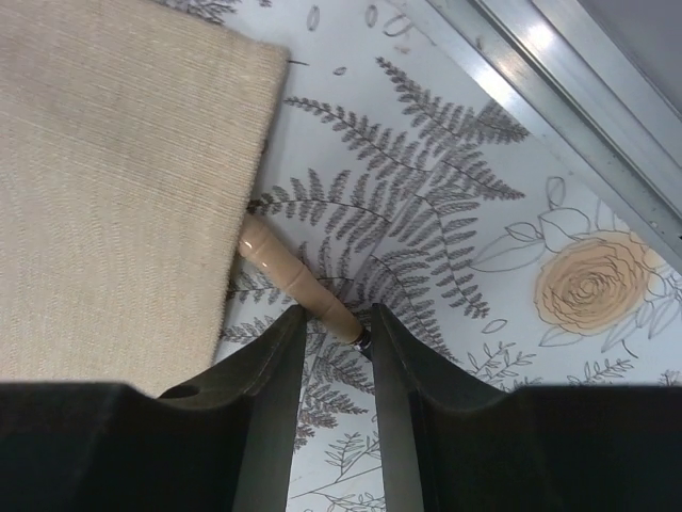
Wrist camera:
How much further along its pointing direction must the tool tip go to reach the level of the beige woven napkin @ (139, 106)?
3.1 cm.

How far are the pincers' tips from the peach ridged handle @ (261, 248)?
3.6 cm.

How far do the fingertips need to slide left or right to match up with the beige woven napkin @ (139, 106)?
Left by 5.8 cm.

